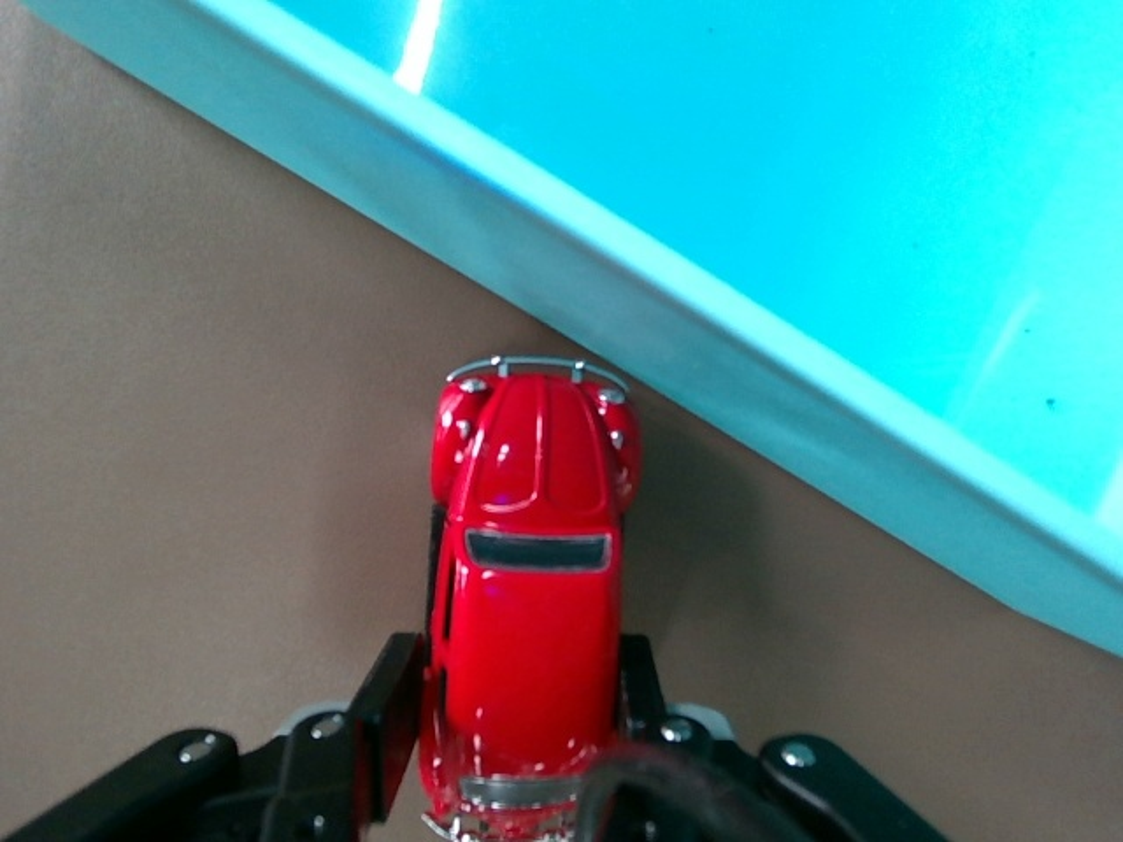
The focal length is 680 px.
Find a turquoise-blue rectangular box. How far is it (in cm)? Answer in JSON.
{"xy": [832, 220], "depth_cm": 17.2}
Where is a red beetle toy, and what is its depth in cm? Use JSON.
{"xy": [536, 437], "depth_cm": 13.6}
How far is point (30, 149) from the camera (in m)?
0.150
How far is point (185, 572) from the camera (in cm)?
15.5
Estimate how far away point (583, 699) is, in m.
0.131
